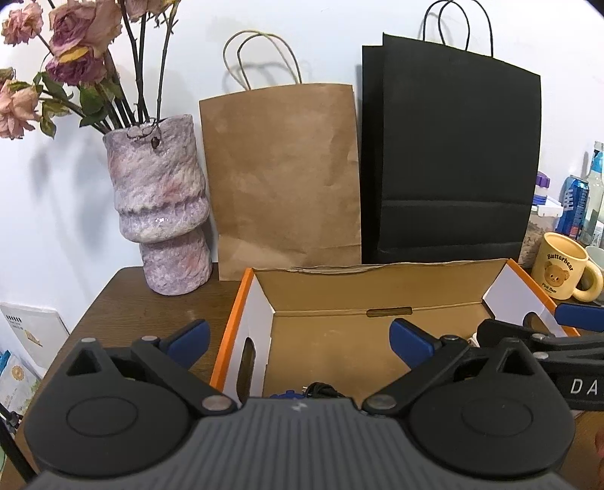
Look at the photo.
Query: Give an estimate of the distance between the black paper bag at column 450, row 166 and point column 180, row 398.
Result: 345 millimeters
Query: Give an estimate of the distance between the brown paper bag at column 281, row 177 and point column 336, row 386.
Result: 250 millimeters
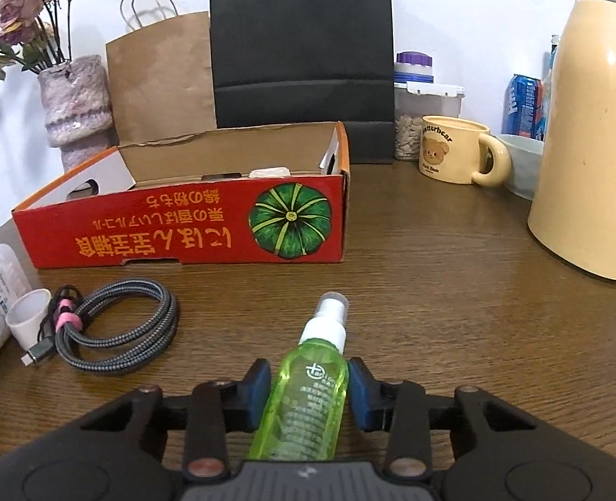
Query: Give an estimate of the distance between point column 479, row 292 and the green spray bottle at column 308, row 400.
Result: 168 millimeters
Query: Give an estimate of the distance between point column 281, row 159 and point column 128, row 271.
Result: 254 millimeters
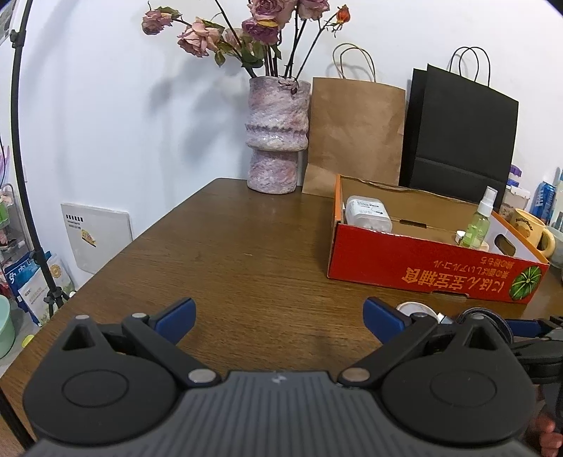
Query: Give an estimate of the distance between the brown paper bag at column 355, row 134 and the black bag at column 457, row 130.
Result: 221 millimeters
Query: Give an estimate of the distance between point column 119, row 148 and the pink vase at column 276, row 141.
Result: 540 millimeters
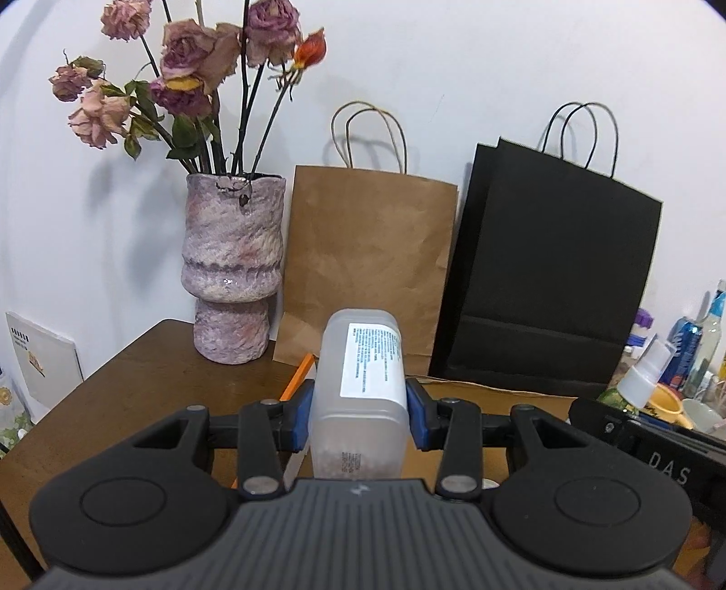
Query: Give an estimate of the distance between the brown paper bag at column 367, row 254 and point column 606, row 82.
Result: 472 millimeters
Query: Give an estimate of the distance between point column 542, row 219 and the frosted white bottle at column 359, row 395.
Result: 307 millimeters
